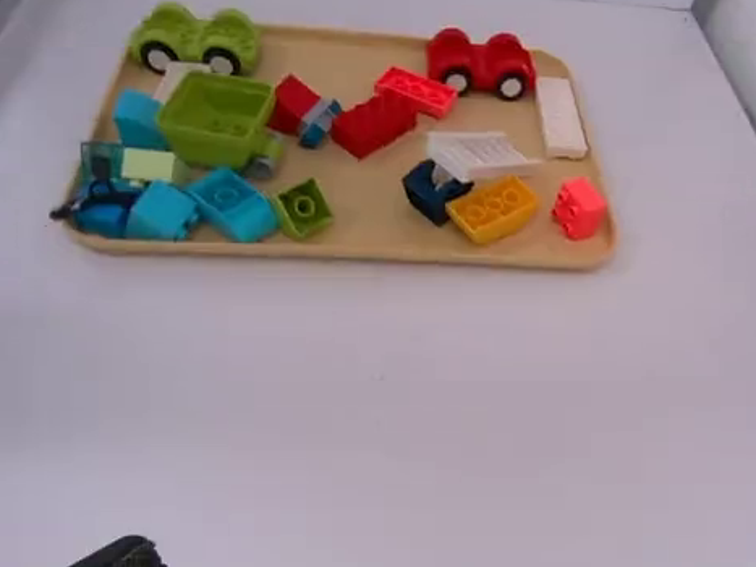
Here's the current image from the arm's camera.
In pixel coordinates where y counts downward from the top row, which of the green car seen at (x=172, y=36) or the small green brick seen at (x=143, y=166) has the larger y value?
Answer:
The small green brick.
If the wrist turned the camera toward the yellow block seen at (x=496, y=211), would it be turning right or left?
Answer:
Right.
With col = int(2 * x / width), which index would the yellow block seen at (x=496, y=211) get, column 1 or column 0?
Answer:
Column 1.
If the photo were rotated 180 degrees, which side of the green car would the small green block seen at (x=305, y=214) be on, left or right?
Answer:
Left.
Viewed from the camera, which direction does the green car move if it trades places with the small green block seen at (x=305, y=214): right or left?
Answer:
Right.
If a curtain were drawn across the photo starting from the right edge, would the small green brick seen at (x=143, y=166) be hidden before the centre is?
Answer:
No.
